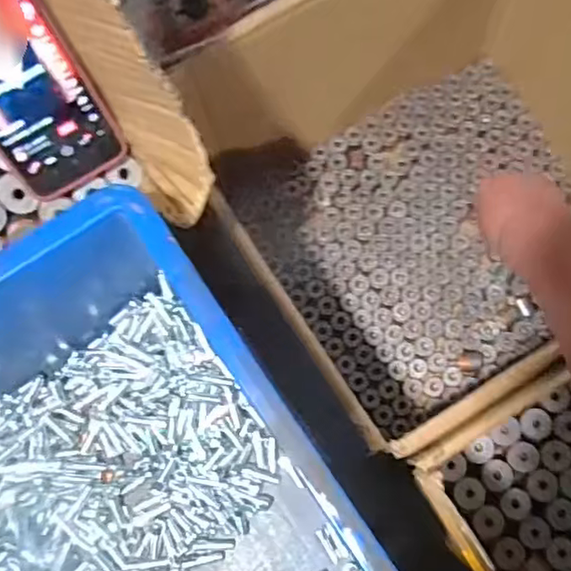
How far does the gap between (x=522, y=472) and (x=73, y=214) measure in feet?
1.60

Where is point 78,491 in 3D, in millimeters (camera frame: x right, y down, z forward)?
(-151, 158, 431)

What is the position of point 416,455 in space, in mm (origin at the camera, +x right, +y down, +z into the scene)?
(100, 130, 410)

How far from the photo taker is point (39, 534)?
16.45 inches

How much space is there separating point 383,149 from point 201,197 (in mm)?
386

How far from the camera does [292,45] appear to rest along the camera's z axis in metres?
0.62

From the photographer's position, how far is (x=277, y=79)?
2.115ft

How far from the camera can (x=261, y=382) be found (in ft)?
1.06

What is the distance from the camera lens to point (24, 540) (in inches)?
16.21

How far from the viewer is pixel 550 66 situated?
2.606 ft

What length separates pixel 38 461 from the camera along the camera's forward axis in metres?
0.44

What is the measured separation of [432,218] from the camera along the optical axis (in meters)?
0.70

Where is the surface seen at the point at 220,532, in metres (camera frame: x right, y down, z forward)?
(-0.048, 0.188, 0.415)

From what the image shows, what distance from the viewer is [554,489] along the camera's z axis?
555 millimetres
